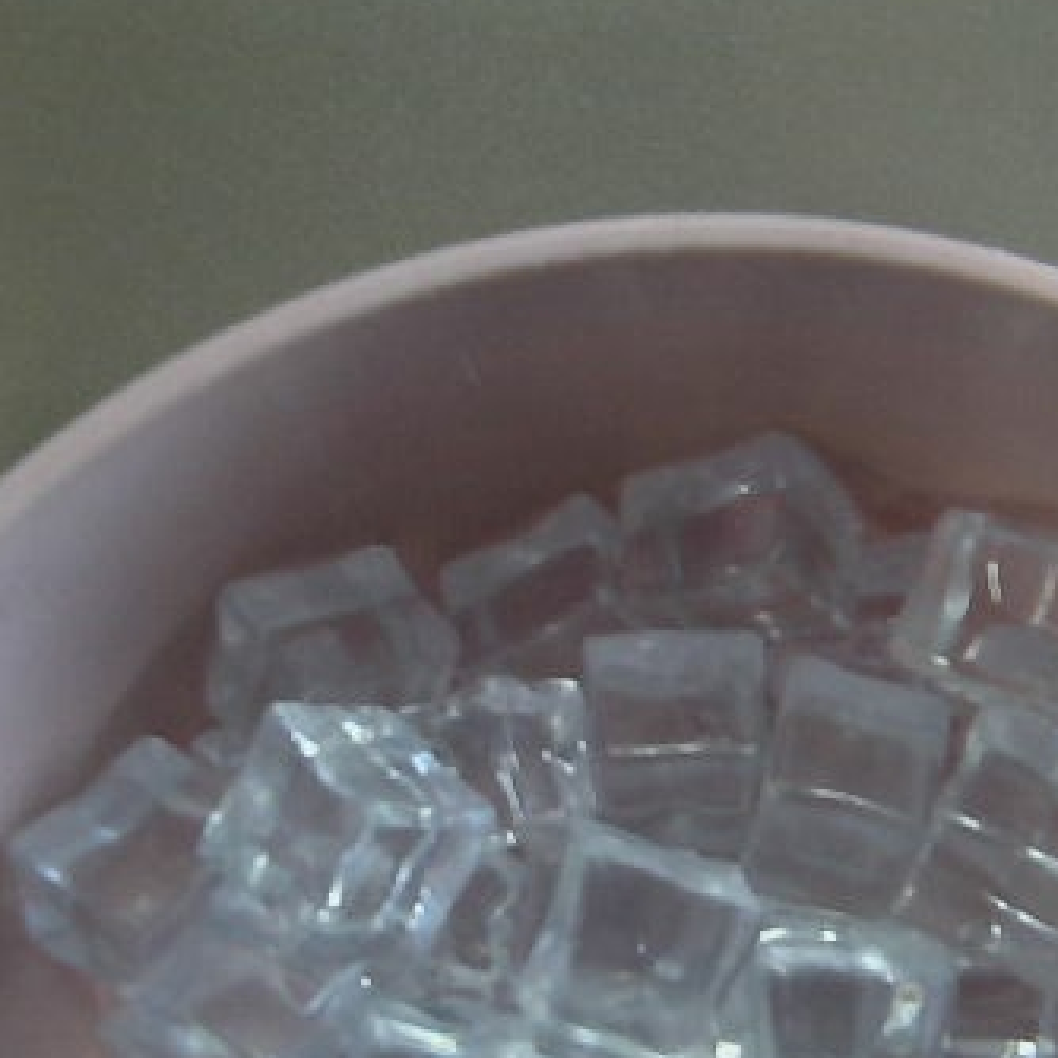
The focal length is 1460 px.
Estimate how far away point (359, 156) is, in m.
0.233
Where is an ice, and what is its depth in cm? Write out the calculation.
Location: (340, 628)
Edges: (213, 655), (441, 616)
Size in pixels = √((441 − 213)² + (655 − 616)²) = 231 px
Real size ≈ 2.9 cm
Depth = focal length × real size ÷ size in pixels = 1460 × 2.9 ÷ 231 = 18.3 cm
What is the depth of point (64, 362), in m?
0.230
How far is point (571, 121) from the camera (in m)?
0.235
